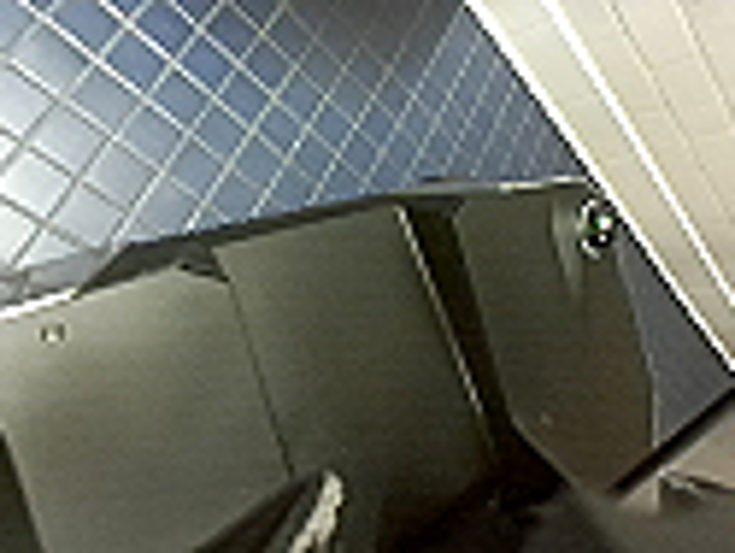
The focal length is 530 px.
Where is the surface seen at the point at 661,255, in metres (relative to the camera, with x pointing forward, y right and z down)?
(1.036, 0.598, -0.042)

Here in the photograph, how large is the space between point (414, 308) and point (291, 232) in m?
0.118

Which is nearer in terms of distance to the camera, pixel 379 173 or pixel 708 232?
pixel 379 173

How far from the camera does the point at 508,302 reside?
442mm

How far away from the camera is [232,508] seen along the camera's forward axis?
29.6 cm

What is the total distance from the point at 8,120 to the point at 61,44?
88 mm

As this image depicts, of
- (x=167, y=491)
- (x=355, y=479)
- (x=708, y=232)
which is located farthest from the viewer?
(x=708, y=232)

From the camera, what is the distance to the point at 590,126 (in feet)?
2.984

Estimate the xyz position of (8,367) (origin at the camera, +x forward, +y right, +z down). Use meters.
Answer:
(0.256, -0.169, 0.043)

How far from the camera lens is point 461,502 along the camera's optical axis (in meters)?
0.414

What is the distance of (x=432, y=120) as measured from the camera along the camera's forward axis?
2.543 ft

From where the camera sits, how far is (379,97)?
72.2cm

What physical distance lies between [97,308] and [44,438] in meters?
0.066

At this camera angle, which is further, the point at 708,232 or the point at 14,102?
the point at 708,232

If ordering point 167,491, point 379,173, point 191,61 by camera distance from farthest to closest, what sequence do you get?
point 379,173, point 191,61, point 167,491

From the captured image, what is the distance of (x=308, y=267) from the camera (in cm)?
39.8

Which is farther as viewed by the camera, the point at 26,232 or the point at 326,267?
the point at 26,232

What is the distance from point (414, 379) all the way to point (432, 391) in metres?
0.019

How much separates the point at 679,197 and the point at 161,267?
3.083 feet

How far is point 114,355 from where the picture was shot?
28.2 centimetres

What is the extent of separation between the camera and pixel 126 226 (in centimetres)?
53.4

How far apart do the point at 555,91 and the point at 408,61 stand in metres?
0.302

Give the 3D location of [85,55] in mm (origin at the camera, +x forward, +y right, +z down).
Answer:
(519, -266, -209)
